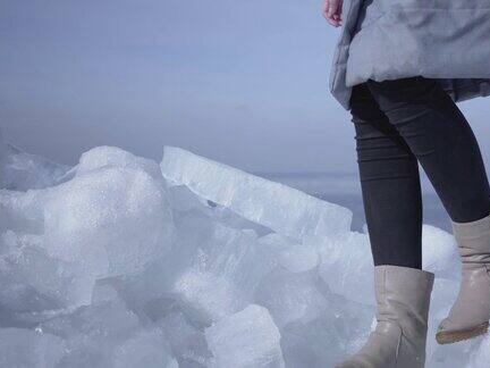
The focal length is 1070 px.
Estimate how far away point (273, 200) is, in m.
2.65
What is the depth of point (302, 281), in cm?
230.1
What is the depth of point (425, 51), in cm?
177.5
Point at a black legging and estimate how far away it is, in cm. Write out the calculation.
Location: (398, 156)
Opposite edges: (405, 78), (421, 267)
Apparent size = √((421 − 405)² + (267 − 78)²) = 190 px
Physical size ≈ 33.1 cm
Distance = focal length × physical size ÷ apparent size = 1070 × 33.1 ÷ 190 = 186.4 cm
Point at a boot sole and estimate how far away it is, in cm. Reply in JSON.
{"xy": [484, 326], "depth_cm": 190.6}
